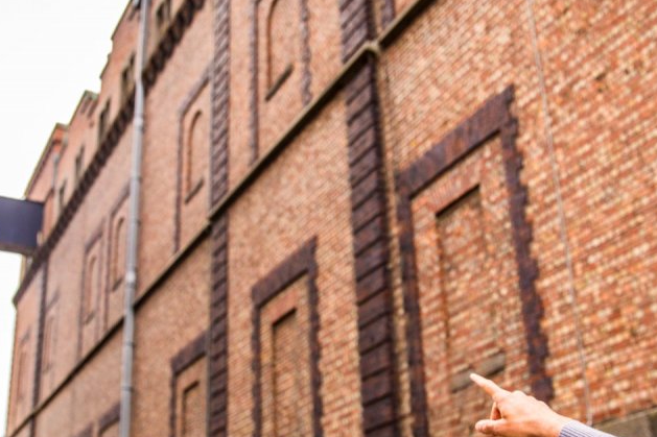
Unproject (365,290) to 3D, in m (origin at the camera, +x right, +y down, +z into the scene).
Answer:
(0.42, 0.84, 10.14)

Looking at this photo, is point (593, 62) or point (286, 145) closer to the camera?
point (593, 62)

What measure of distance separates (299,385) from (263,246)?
93.2 inches

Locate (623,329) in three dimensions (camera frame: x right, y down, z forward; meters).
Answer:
(2.39, 0.90, 7.11)

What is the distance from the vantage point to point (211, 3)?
57.0 feet

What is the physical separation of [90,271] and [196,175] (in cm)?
695

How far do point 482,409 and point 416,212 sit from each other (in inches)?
99.5

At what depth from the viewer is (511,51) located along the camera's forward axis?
9.00m

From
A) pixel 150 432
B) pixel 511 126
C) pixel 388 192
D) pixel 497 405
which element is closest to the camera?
pixel 497 405

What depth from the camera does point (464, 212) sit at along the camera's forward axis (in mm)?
9257

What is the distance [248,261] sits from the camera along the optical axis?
531 inches

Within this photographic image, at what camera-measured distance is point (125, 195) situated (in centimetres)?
2058

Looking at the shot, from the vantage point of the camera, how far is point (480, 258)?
28.9ft

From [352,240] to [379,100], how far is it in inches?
68.4

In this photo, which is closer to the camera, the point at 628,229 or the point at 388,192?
the point at 628,229

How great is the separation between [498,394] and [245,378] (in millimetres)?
10816

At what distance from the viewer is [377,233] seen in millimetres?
10145

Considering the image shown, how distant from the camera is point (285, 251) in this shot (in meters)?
12.4

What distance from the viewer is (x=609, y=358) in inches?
282

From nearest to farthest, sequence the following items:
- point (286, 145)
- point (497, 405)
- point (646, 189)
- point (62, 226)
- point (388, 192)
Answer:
point (497, 405), point (646, 189), point (388, 192), point (286, 145), point (62, 226)

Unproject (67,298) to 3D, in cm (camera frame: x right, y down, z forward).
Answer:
(-722, 223, 2405)

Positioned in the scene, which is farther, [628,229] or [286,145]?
[286,145]

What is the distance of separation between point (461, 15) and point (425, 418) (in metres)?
4.40
